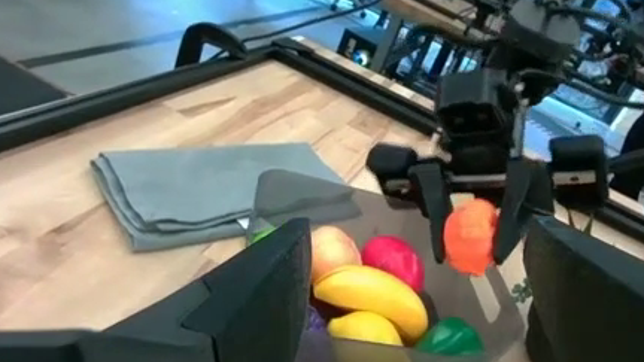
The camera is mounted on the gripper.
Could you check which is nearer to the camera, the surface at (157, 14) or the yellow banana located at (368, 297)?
the yellow banana located at (368, 297)
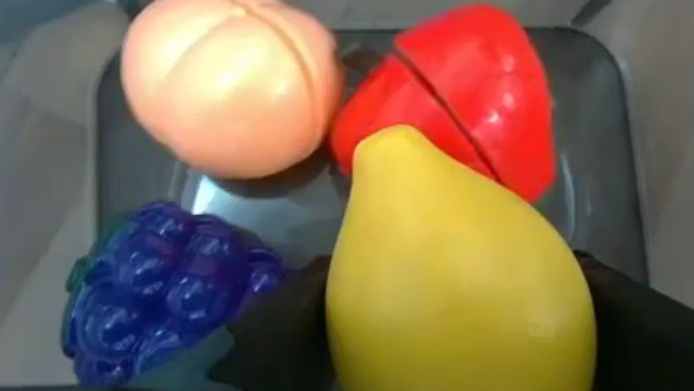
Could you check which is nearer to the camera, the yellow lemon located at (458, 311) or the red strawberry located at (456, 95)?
the yellow lemon
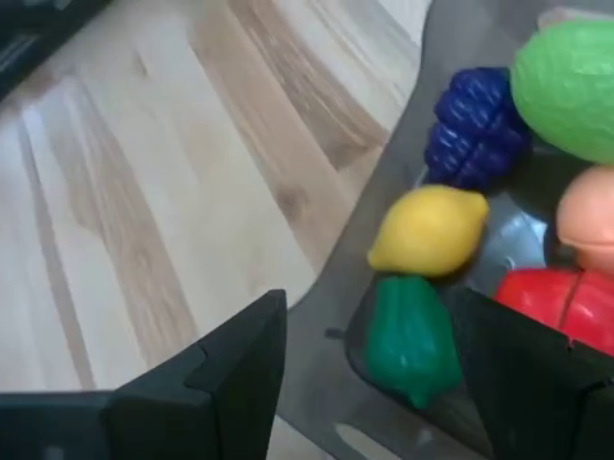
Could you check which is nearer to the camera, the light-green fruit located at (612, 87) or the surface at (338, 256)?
the light-green fruit located at (612, 87)
